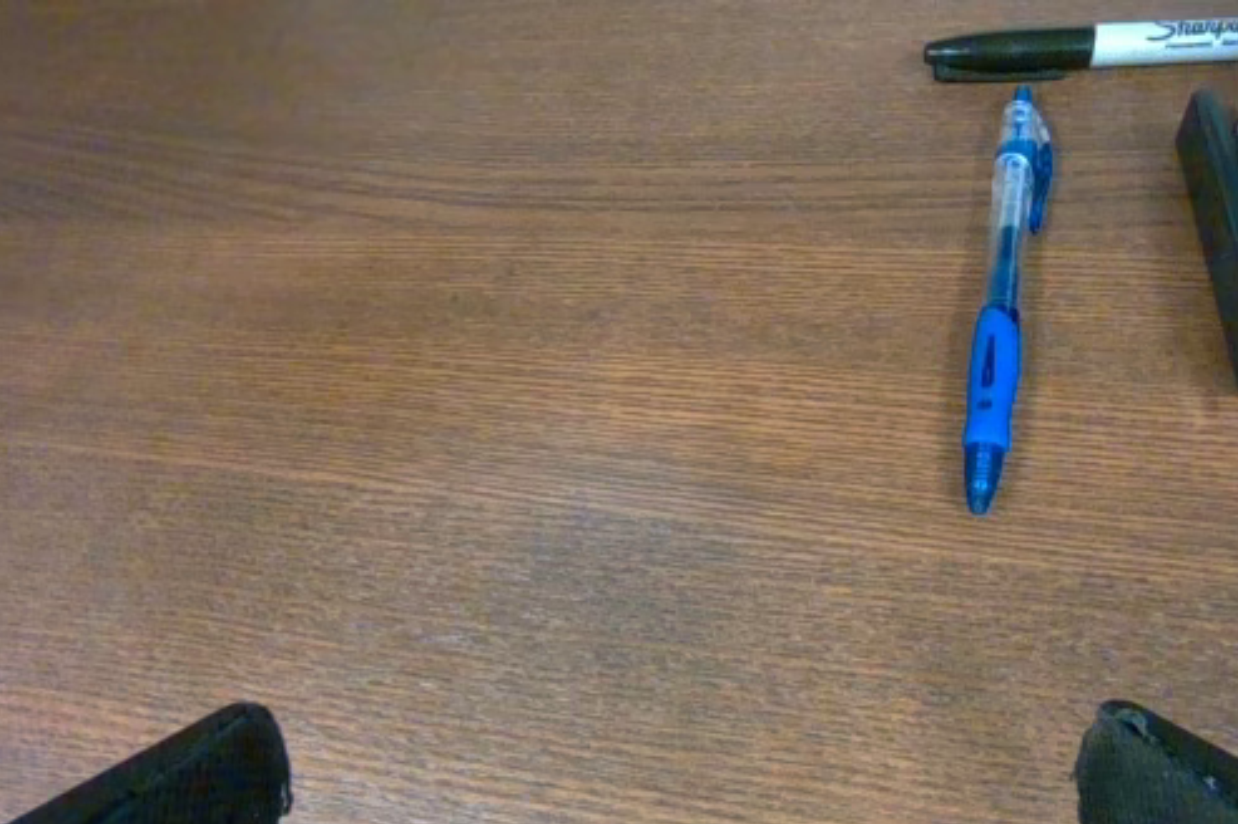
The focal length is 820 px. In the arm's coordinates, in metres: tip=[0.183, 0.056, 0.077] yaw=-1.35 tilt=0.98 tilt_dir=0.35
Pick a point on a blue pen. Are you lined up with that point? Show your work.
Blue pen: at (1023, 172)
Where the gripper would land if lowered vertically: (770, 820)
Error right in the picture: about 0.081 m
Error up in the picture: about 0.167 m
Picture right, in the arm's axes = (cos(yaw), sin(yaw)) = (cos(-1.35), sin(-1.35)) = (0.219, -0.976)
Picture up, in the arm's axes = (-sin(yaw), cos(yaw)) = (0.976, 0.219)
Move = error right * picture right + error up * picture up = 0.081 * (0.219, -0.976) + 0.167 * (0.976, 0.219) = (0.181, -0.042) m
Target = tip + move = (0.183, 0.056) + (0.181, -0.042) = (0.364, 0.014) m
Length of the move = sqrt(0.181^2 + (-0.042)^2) = 0.186 m
Lined up (within 0.02 m)? 0.186 >= 0.02, so no
